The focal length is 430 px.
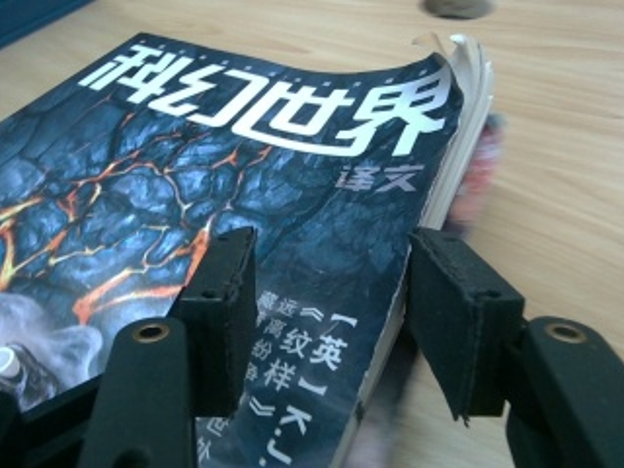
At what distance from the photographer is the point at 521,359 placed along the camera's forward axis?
2.68 inches

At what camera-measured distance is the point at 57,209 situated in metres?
0.142

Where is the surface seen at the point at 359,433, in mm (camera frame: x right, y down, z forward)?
(14, 58, 124)

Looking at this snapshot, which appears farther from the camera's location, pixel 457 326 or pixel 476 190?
pixel 476 190

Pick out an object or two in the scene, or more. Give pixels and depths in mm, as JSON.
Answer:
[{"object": "cover", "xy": [178, 164], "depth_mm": 154}]

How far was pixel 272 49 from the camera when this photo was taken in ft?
0.897

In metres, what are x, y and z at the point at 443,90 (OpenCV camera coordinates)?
(0.048, -0.053, 0.157)

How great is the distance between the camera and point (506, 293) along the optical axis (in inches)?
2.81

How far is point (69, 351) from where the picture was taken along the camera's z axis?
10.8 centimetres

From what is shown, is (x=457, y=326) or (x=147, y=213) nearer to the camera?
(x=457, y=326)

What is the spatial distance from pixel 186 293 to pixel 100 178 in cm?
10.2

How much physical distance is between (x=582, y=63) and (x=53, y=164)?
27.6 centimetres

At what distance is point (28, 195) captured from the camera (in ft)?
0.481

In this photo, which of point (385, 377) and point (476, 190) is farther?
point (476, 190)

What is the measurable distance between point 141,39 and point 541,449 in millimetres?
240

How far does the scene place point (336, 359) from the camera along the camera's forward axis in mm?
101

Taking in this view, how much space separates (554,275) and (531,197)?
3.9cm

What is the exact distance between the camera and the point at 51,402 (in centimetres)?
6.2
